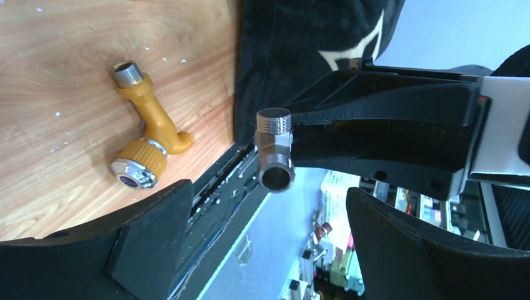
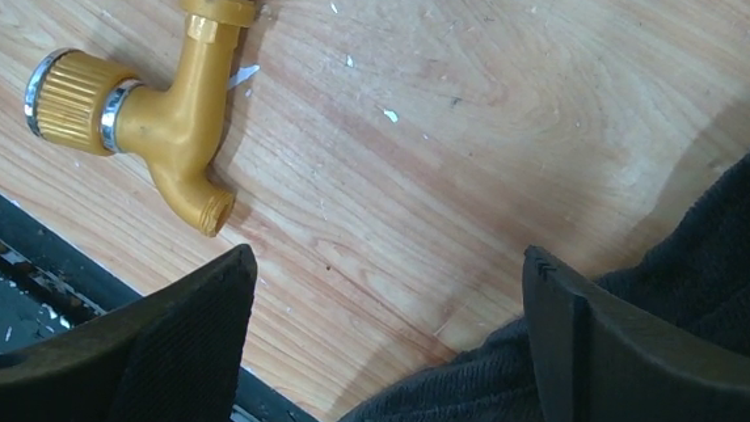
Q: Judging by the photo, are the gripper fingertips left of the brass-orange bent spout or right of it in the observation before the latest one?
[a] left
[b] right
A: b
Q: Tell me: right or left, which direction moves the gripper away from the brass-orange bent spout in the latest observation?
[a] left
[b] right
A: b
